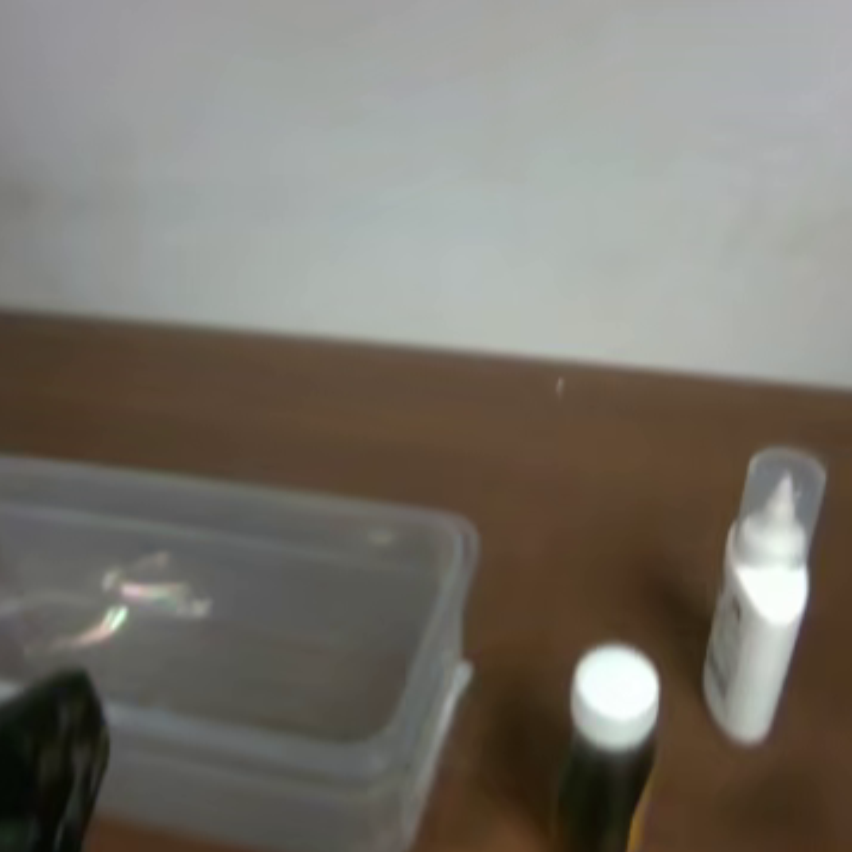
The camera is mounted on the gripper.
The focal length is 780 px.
Please identify which of the white cap at column 616, row 676 and the white spray bottle is closest to the gripper fingertips. white cap
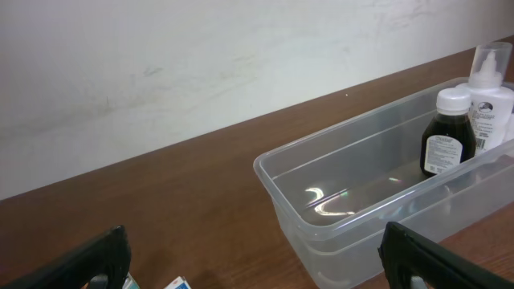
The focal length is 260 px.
Please identify which of the white spray bottle and the white cap at column 454, row 97 is closest to the gripper fingertips. white cap
